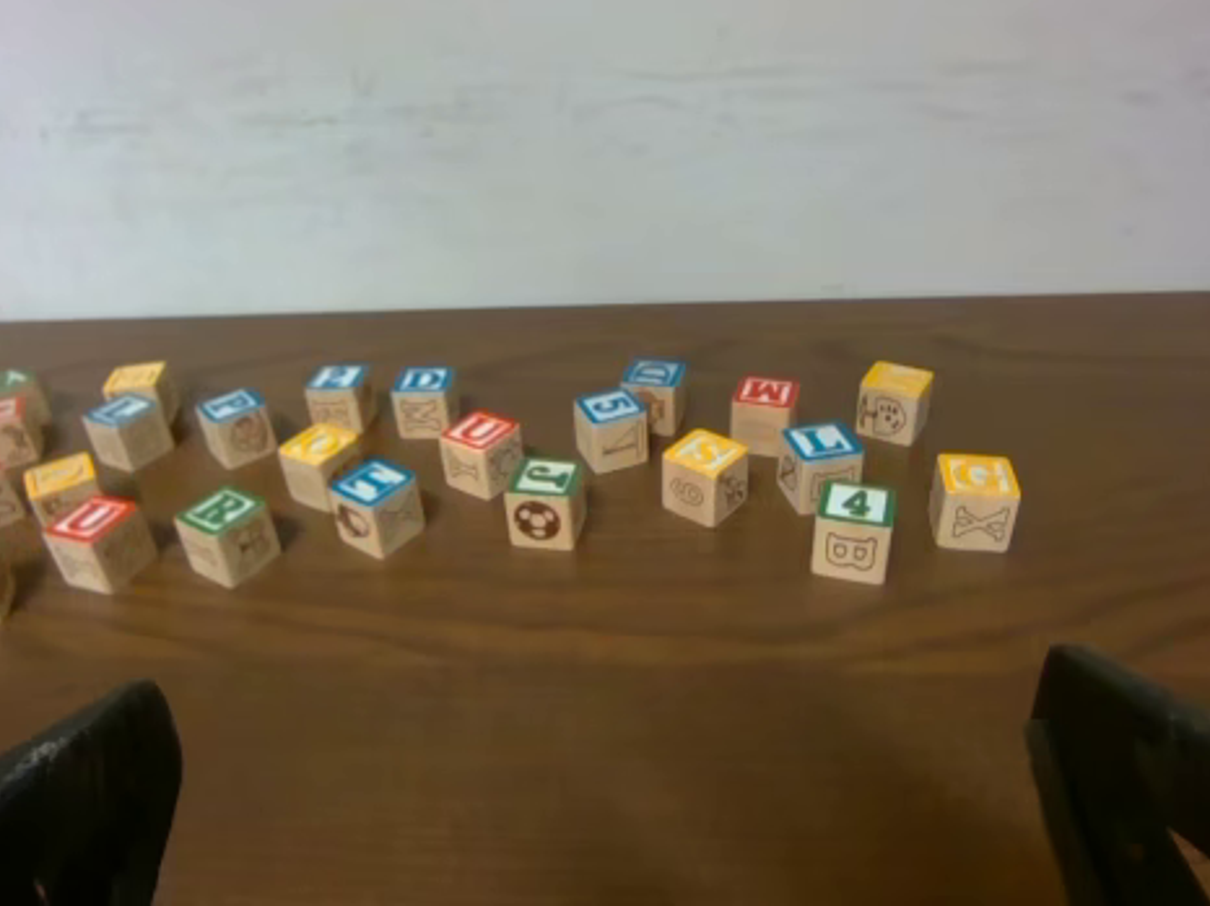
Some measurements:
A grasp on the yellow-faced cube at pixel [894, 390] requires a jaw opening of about 3.3 cm.
